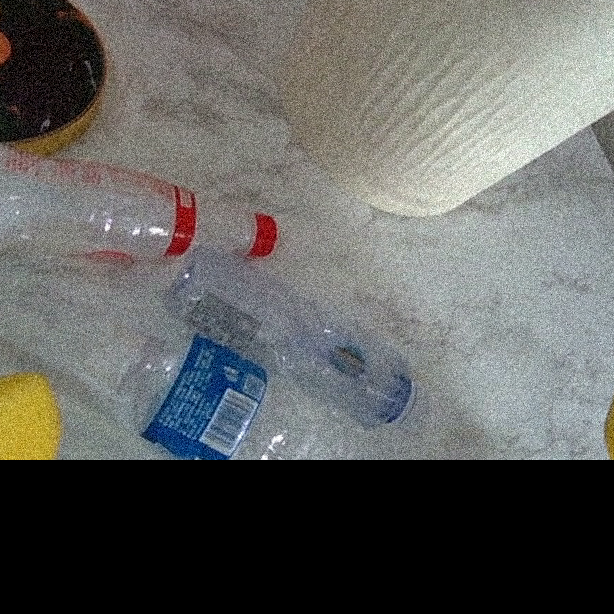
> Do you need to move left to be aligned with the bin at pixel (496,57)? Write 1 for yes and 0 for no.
0
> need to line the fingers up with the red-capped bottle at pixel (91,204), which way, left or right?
left
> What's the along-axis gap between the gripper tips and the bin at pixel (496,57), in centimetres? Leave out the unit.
25.2
